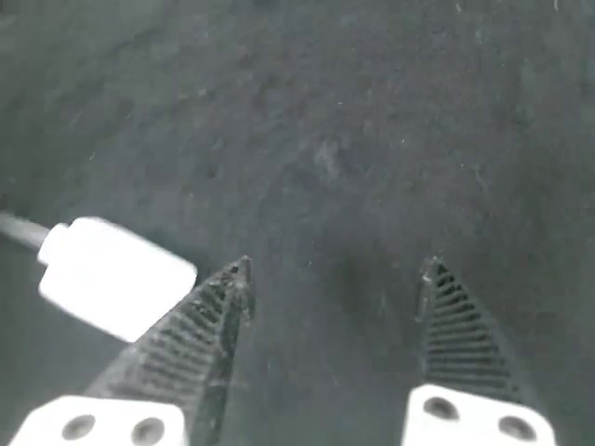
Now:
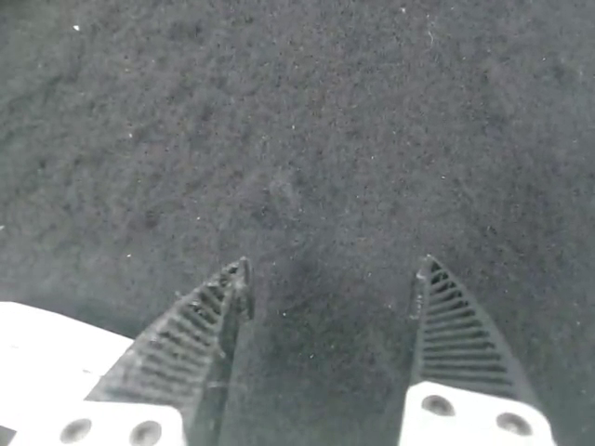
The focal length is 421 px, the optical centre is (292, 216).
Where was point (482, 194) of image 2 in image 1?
[494, 186]
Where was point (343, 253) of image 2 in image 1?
[366, 219]
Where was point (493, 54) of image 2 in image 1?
[529, 60]
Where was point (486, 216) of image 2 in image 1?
[493, 205]
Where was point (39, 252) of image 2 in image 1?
[120, 182]
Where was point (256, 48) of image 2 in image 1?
[318, 28]
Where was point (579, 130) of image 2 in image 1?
[592, 141]
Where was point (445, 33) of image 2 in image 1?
[490, 35]
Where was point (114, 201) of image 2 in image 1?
[183, 148]
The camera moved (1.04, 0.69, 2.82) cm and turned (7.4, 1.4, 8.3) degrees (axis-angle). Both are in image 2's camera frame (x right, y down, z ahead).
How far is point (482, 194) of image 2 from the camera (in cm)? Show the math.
Same point in image 1: (494, 186)
Lens distortion: small
With the camera's turn undone = (494, 186) rotated by (-7.4, -1.4, -8.3) degrees = (478, 213)
Disparity in y = 213 - 194 = 19 px
Pixels from centre = 213 - 216 = -3 px
Depth = (focal length × move down - pixels from centre × move ahead) / disparity = (421 × 0.69 - (-3) × 2.82) / 19 = (290.49 - (-8.46)) / 19 = 298.95 / 19 = 15.7 cm
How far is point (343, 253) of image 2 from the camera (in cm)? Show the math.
Same point in image 1: (366, 219)
Lens distortion: small
With the camera's turn undone = (366, 219) rotated by (-7.4, -1.4, -8.3) degrees = (360, 263)
Disparity in x = 360 - 343 = 17 px
Pixels from centre = 360 - 292 = 68 px
Depth = (focal length × move right - pixels from centre × move ahead) / disparity = (421 × 1.04 - 68 × 2.82) / 17 = (437.84 - 191.76) / 17 = 246.08 / 17 = 14.5 cm
